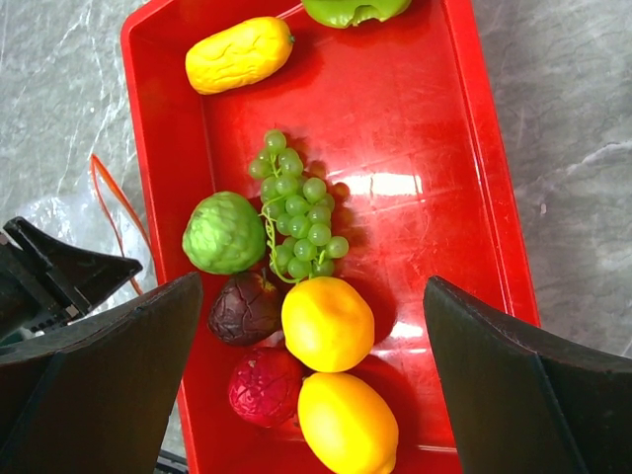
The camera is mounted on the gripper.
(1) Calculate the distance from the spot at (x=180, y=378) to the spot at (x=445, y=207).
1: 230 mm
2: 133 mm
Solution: 1
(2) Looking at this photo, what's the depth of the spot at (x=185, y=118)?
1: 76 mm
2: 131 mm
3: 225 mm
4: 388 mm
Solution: 4
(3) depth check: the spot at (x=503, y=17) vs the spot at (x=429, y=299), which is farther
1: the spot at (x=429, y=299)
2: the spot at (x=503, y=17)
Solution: 2
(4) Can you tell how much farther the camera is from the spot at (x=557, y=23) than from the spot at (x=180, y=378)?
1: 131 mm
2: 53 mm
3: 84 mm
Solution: 1
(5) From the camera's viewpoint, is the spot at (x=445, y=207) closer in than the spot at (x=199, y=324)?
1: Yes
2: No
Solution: 1
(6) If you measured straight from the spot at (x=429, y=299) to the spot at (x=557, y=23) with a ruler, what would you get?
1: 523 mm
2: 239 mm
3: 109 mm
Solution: 2
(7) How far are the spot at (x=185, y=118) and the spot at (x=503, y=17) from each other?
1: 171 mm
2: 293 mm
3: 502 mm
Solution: 2
